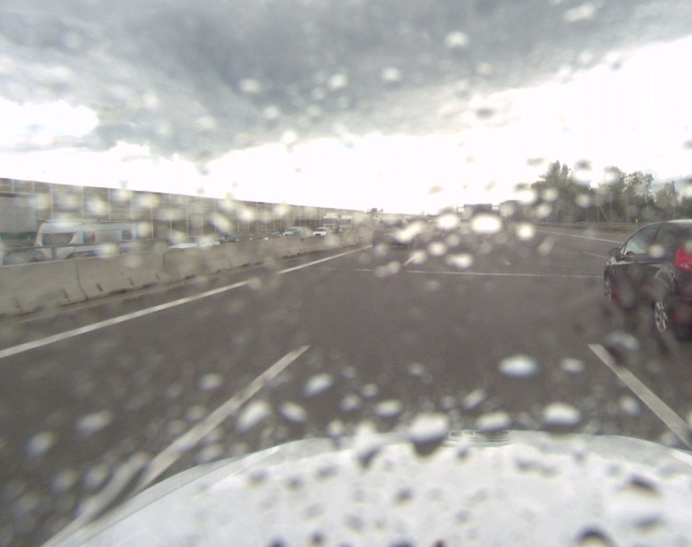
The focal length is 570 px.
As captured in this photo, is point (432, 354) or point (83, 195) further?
point (83, 195)

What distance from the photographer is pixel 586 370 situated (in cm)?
557

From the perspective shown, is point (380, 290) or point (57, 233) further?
point (57, 233)

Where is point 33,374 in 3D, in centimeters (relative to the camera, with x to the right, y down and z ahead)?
(-313, 99, 680)

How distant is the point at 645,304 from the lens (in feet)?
23.1

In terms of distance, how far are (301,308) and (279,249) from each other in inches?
539

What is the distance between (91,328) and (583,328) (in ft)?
24.0

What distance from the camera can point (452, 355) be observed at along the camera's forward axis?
6299 mm

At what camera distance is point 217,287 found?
14.8 m

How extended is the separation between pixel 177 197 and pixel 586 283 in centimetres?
6687

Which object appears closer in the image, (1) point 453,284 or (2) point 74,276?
(2) point 74,276

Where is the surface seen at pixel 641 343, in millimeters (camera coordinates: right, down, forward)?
(3557, 850, 6367)

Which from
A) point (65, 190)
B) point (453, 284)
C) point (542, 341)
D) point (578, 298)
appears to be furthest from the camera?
point (65, 190)

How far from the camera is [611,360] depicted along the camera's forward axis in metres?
5.74

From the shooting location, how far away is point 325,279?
51.2ft

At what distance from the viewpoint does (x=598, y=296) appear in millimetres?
10212

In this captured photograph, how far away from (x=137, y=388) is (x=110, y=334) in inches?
147

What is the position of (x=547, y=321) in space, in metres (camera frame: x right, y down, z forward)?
(3.00, 0.70, 8.06)

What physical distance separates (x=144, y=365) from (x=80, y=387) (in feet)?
2.81

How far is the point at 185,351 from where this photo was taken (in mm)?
7429

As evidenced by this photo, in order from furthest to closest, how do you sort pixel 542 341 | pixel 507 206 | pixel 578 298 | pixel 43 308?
pixel 507 206 → pixel 43 308 → pixel 578 298 → pixel 542 341

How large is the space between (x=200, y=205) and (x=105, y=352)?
242 feet

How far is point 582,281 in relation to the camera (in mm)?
12716
